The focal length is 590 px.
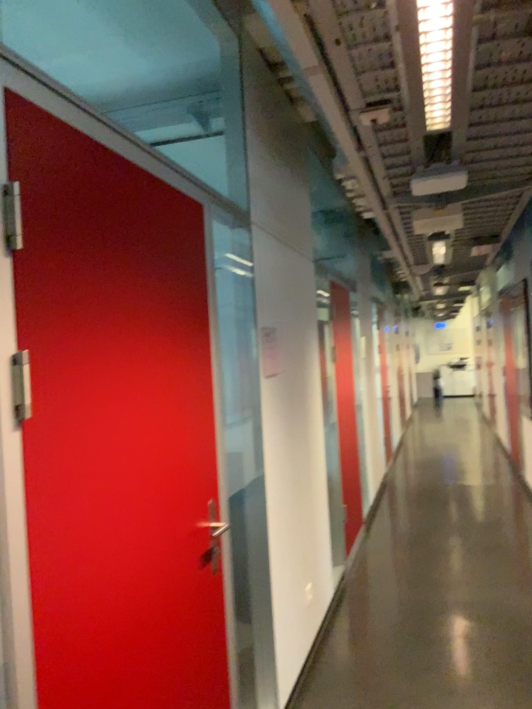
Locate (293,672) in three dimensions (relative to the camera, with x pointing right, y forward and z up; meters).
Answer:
(0.14, 2.81, -1.55)

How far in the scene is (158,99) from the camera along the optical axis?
10.3ft

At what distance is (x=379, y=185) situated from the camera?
2678 mm

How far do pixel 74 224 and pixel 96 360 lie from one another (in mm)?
296

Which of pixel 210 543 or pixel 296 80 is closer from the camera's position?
pixel 210 543

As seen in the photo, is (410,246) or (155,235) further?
(410,246)

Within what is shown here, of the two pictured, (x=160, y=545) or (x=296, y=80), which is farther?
(x=296, y=80)

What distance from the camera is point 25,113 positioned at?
112cm

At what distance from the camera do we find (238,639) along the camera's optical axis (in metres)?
2.34

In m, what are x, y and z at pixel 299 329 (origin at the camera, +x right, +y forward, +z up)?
(0.19, 3.23, 0.09)

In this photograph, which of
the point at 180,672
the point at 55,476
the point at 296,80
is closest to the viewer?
the point at 55,476

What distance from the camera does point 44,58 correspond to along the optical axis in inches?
114

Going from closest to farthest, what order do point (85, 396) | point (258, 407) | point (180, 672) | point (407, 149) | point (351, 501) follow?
1. point (85, 396)
2. point (180, 672)
3. point (407, 149)
4. point (258, 407)
5. point (351, 501)

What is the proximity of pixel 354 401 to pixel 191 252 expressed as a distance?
10.2 ft

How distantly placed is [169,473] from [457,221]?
2.44 m

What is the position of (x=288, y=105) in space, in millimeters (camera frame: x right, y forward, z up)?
(126, 3182, 1301)

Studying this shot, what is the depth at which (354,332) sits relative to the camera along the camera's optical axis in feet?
15.9

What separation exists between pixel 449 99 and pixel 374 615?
2.96m

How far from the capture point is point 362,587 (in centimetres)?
390

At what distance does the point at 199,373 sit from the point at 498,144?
140 cm

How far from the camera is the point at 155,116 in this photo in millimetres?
3250

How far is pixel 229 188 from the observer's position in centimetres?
251

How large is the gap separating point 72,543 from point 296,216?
247 cm
